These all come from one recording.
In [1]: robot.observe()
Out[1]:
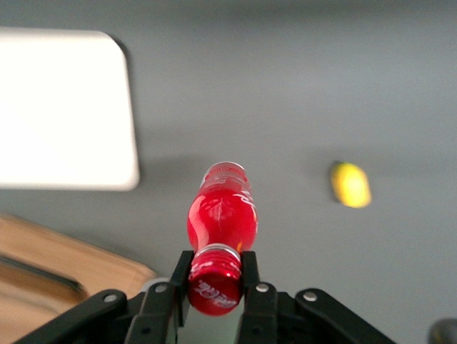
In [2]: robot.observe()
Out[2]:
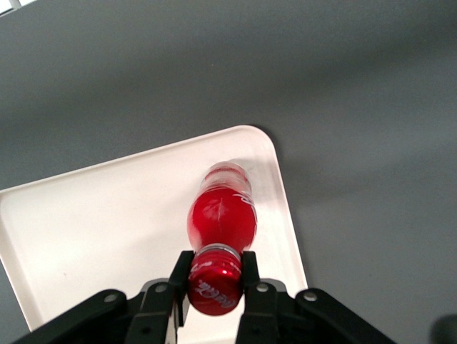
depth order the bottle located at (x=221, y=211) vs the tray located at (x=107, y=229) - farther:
the tray
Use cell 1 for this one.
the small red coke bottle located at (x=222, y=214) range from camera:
0.164 metres
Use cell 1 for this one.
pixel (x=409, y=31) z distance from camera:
0.417 metres
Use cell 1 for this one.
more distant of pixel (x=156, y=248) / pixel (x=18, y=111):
pixel (x=156, y=248)
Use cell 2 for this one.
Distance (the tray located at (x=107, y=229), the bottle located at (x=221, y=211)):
0.214 metres
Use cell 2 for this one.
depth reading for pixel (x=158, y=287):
0.109 metres
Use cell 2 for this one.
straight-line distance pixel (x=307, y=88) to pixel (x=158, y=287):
0.242 metres
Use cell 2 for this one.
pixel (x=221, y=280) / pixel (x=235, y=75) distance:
0.222 metres
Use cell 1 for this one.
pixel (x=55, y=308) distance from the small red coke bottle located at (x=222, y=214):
0.467 metres
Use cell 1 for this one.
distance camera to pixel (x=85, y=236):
0.557 metres
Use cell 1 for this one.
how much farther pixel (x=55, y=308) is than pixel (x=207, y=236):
0.309 metres
